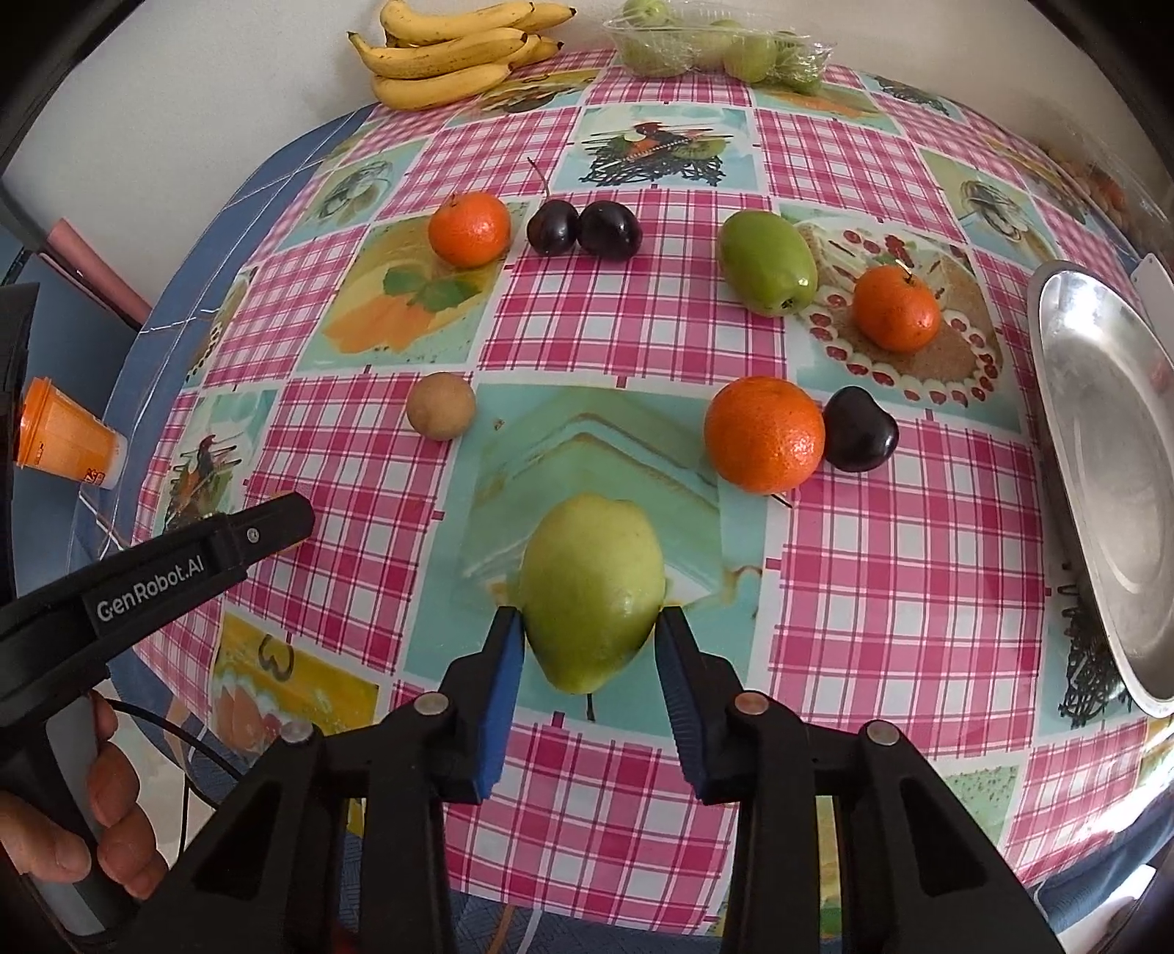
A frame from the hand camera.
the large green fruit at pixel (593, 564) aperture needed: 0.037 m
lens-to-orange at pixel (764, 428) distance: 0.115 m
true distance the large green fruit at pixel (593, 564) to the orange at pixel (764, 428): 0.059 m
